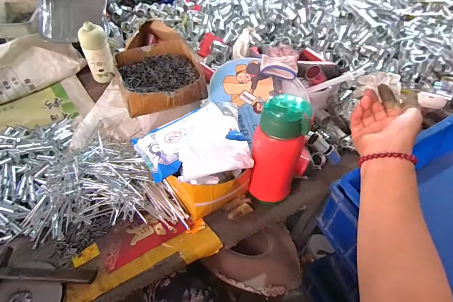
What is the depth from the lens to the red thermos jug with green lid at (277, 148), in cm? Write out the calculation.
Opposite edges: (292, 95), (259, 200)
Physical size across the view ≈ 18.6 cm
Size in pixels = √((292 - 259)² + (200 - 95)²) = 110 px
Focal length ≈ 270 px
Depth = focal length × physical size / size in pixels = 270 × 18.6 / 110 = 45.7 cm
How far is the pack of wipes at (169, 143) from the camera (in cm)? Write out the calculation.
Opposite edges: (144, 161), (222, 113)
Physical size across the view ≈ 15.8 cm
Size in pixels = √((222 - 144)² + (161 - 113)²) = 92 px
Depth = focal length × physical size / size in pixels = 270 × 15.8 / 92 = 46.4 cm
